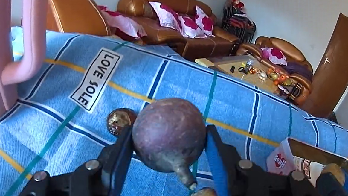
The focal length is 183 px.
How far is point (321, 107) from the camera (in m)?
3.102
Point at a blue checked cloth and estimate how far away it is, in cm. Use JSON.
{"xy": [144, 70], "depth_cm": 25.5}
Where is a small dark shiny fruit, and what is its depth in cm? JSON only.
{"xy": [121, 121], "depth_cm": 19.3}
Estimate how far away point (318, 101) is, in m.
3.141
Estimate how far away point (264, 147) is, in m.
0.241
